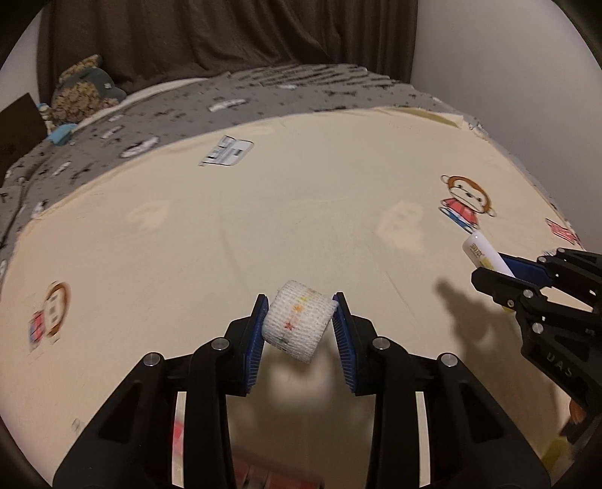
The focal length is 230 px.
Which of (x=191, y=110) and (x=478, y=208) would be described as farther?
(x=191, y=110)

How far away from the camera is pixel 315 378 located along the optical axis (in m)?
0.14

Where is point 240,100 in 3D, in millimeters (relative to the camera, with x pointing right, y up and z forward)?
(-149, 348, 481)

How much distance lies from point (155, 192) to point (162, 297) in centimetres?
16.7

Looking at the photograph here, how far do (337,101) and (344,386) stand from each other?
20.90 inches

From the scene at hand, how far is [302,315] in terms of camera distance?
98mm

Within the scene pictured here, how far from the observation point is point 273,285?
0.19m

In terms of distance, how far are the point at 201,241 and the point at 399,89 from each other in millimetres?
715

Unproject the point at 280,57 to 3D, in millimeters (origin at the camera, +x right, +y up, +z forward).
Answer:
(-121, 1053, 1009)

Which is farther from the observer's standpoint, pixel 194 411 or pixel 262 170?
pixel 262 170

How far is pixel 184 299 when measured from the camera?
0.18 metres

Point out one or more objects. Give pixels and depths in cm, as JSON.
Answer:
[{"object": "cream sheet", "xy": [263, 233], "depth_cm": 22.0}, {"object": "white gauze roll", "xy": [298, 324], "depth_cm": 9.7}]

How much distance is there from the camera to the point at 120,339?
14.7 cm

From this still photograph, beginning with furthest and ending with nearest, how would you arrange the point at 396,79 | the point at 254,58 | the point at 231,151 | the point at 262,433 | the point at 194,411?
the point at 396,79 → the point at 254,58 → the point at 231,151 → the point at 262,433 → the point at 194,411

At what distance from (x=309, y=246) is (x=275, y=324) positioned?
0.385ft

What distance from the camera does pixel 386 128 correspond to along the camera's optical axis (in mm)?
372

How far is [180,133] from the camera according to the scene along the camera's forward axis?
1.247 ft

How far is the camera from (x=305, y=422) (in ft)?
0.39
